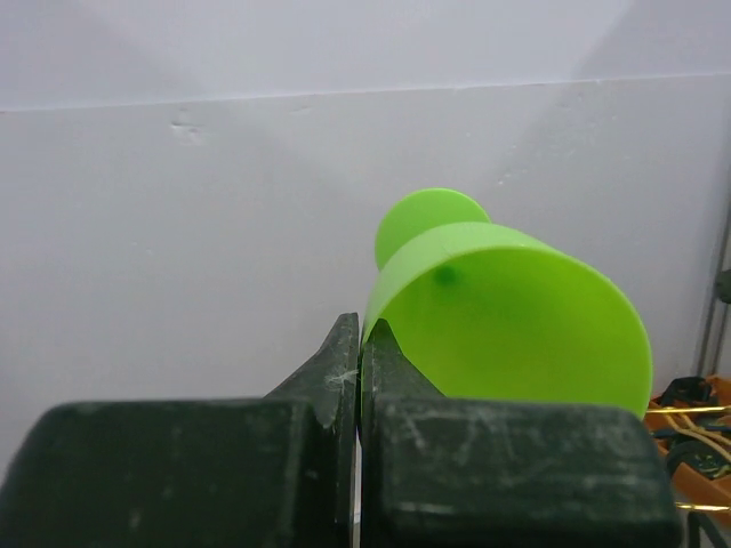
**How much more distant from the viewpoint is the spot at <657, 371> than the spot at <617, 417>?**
788 mm.

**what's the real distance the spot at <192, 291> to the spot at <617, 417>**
522 mm.

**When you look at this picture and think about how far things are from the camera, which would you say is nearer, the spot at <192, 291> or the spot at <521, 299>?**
The spot at <521, 299>.

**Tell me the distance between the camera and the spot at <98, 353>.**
494 mm.

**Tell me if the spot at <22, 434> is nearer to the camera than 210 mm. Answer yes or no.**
No.

